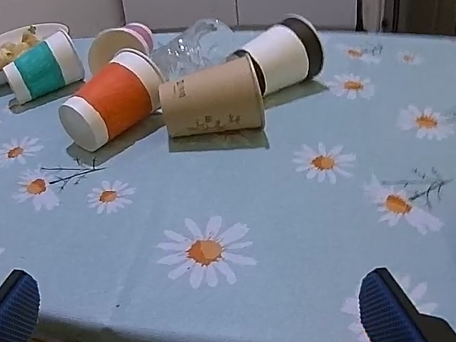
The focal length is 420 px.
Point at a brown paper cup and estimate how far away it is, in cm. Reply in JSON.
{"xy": [214, 100], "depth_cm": 36.6}
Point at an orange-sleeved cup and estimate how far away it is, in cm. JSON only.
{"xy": [118, 97], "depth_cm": 38.9}
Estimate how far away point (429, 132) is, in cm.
36.7
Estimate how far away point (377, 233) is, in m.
0.278
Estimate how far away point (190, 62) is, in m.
0.425
